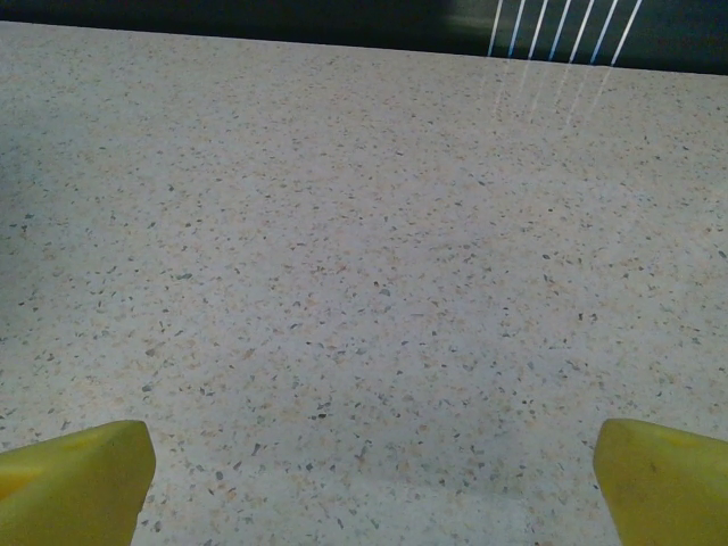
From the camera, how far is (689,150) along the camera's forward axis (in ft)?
1.012

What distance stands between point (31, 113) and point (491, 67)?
0.364m

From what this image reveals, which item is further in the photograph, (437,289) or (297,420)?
(437,289)

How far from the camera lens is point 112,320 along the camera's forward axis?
0.207m

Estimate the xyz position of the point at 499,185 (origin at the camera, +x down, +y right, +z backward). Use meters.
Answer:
(-0.057, 0.084, -0.278)

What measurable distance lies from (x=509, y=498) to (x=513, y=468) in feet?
0.038

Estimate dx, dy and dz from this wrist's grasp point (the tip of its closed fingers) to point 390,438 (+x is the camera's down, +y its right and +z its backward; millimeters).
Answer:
(28, 8, -81)

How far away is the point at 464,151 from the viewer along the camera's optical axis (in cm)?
30.1

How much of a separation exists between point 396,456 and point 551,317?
0.101 meters

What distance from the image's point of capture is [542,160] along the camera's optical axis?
29.6 centimetres

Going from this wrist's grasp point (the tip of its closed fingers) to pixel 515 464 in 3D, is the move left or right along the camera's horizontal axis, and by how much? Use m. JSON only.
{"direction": "right", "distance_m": 0.056}

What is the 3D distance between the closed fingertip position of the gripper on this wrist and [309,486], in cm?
8.3

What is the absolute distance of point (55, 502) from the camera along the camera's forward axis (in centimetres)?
6.8

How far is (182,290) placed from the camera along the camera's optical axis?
21.9 cm

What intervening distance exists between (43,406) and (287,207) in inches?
5.92

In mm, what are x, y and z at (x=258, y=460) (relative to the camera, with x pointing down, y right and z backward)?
(69, -40, -167)

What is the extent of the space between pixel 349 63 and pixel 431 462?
0.336 metres

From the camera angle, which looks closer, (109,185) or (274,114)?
(109,185)

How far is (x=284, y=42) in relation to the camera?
0.408 m

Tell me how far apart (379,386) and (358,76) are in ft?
0.910

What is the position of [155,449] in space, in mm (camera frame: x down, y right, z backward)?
(66, -81, -169)

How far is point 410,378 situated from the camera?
191 millimetres

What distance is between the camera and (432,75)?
0.371 m

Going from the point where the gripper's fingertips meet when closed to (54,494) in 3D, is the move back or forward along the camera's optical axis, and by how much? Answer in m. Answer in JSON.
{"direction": "back", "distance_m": 0.025}

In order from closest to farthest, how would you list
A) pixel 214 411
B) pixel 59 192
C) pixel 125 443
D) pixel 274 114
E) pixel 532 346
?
pixel 125 443, pixel 214 411, pixel 532 346, pixel 59 192, pixel 274 114

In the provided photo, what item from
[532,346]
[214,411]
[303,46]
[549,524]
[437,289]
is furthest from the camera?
[303,46]

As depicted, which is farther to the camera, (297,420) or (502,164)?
(502,164)
